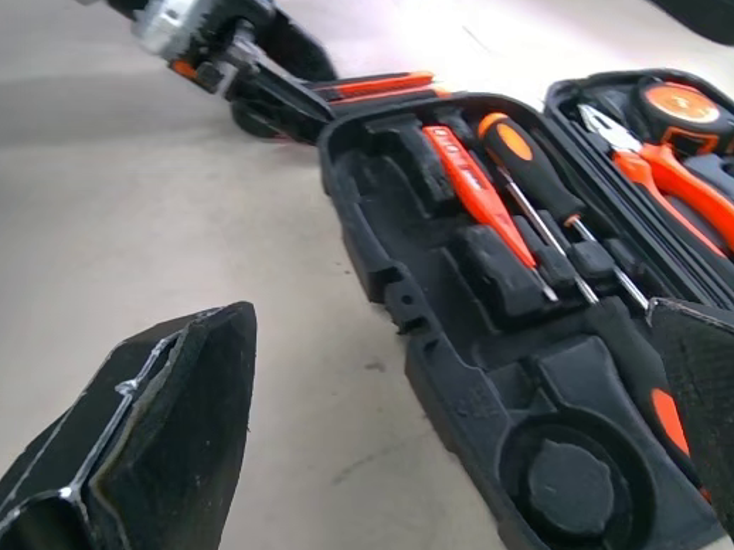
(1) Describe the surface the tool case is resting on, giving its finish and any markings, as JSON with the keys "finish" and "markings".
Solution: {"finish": "smooth", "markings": "faint smudges and scuffs"}
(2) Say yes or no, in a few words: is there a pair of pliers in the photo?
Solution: Yes, there is.
(3) How far back from the lens is the point at (302, 139)? Reply in plain English.
Solution: The estimated depth of the point at (302, 139) from the camera is 0.32 m.
(4) What depth does the camera see the open case at (437, 386) at? Reply in plain English.
Solution: Relative to the camera, the open case at (437, 386) sits at a depth of 0.22 m.
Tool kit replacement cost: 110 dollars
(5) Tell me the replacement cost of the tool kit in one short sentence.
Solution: The tool kit's replacement cost is 110 dollars.
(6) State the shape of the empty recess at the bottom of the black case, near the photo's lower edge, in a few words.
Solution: Round, like a ring
(7) Camera-to-point at (159, 189) range? Reply in plain English.
Solution: From the lens, the point at (159, 189) is about 0.29 m away.
